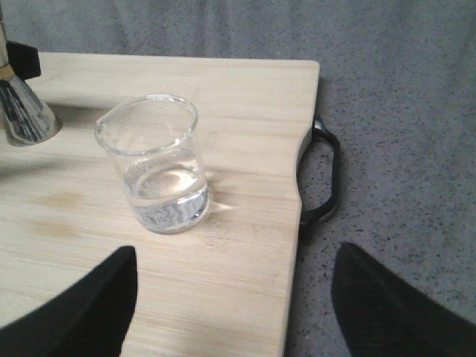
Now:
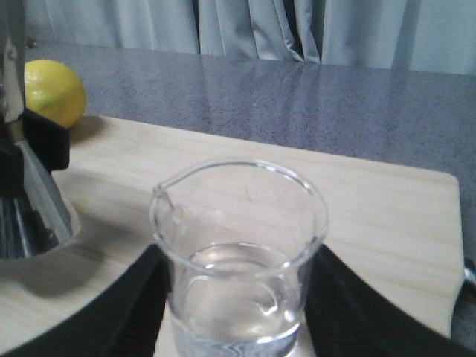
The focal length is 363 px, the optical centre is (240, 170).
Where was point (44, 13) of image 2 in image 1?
out of view
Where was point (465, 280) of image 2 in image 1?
[314, 128]
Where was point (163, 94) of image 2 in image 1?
[75, 24]
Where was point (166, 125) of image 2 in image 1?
[84, 53]
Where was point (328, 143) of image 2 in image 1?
[230, 51]
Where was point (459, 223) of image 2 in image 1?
[314, 93]
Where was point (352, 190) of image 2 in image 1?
[243, 83]
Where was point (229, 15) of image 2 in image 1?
out of view
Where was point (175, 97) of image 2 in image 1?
[86, 25]
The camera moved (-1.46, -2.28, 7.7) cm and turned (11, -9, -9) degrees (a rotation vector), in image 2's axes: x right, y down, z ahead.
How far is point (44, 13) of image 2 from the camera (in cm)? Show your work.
Same point in image 1: out of view, so can't triangulate
Estimated depth ≈ 80.5 cm
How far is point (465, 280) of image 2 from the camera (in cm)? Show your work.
Same point in image 1: (314, 128)
Lens distortion: small
Corrected for the turn = (314, 128) rotated by (-11, 9, 9) degrees = (376, 215)
Shift in x = 376 - 465 = -89 px
Pixels from centre = 376 - 240 = 136 px
Depth = (focal length × move right - pixels from centre × move ahead) / shift = (363 × (-1.46) - 136 × 7.7) / (-89) = (-529.98 - 1047.2) / (-89) = -1577.18 / (-89) = 17.7 cm
